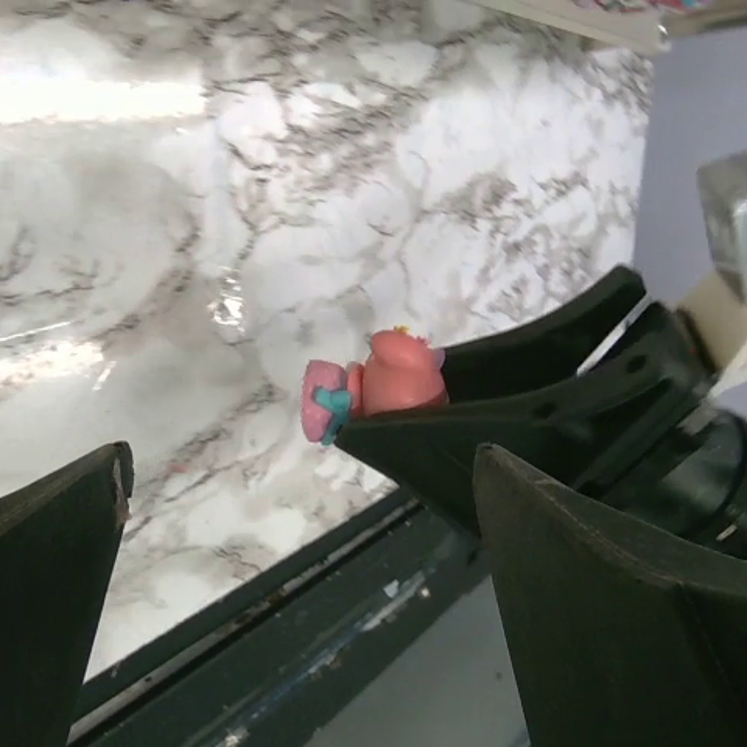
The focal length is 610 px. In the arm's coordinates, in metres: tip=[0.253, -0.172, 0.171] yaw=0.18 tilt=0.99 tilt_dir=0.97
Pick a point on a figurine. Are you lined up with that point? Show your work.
Figurine: at (400, 377)
Where the gripper would land if it went straight down: (38, 366)
Error right in the picture ≈ 0.090 m
Error up in the picture ≈ -0.001 m
Picture right, in the arm's axes = (cos(yaw), sin(yaw)) = (cos(0.18), sin(0.18)) = (0.984, 0.179)
Picture up, in the arm's axes = (-sin(yaw), cos(yaw)) = (-0.179, 0.984)
Move = error right × picture right + error up × picture up = 0.090 × (0.984, 0.179) + (-0.001) × (-0.179, 0.984) = (0.089, 0.015) m
New position = tip + move = (0.253, -0.172) + (0.089, 0.015) = (0.342, -0.157) m
Distance to move = √(0.089² + 0.015²) = 0.090 m
Lined up (within 0.02 m)? 0.090 ≥ 0.02, so no
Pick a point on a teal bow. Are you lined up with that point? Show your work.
Teal bow: at (333, 400)
Where the gripper would land if it went straight down: (38, 366)
Error right in the picture ≈ 0.075 m
Error up in the picture ≈ -0.012 m
Picture right, in the arm's axes = (cos(yaw), sin(yaw)) = (cos(0.18), sin(0.18)) = (0.984, 0.179)
Picture up, in the arm's axes = (-sin(yaw), cos(yaw)) = (-0.179, 0.984)
Move = error right × picture right + error up × picture up = 0.075 × (0.984, 0.179) + (-0.012) × (-0.179, 0.984) = (0.076, 0.002) m
New position = tip + move = (0.253, -0.172) + (0.076, 0.002) = (0.329, -0.170) m
Distance to move = √(0.076² + 0.002²) = 0.076 m
Lined up (within 0.02 m)? 0.076 ≥ 0.02, so no
